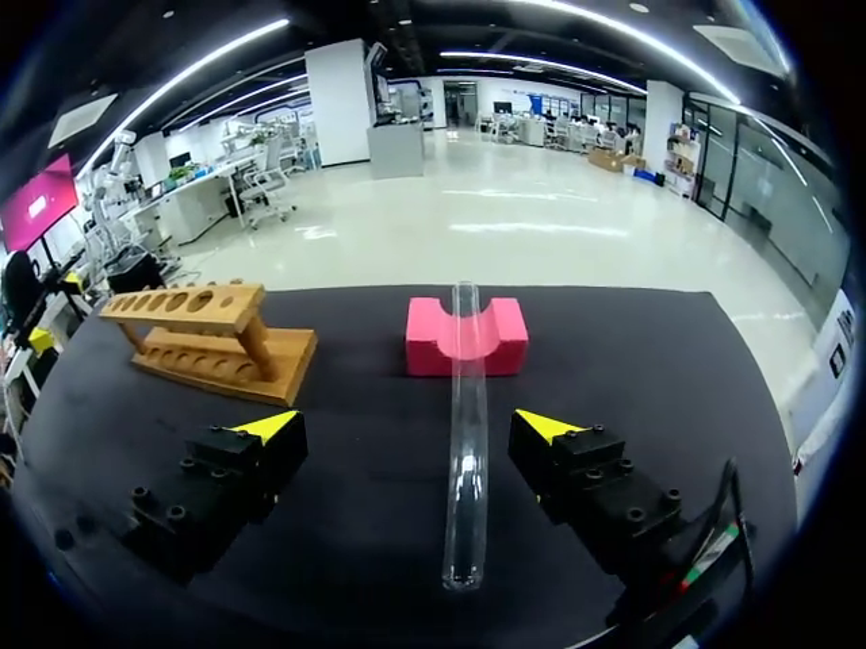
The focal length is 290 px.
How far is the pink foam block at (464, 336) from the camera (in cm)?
18.5
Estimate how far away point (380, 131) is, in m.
3.07
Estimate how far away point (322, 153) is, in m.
4.26
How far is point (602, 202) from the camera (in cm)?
282.0
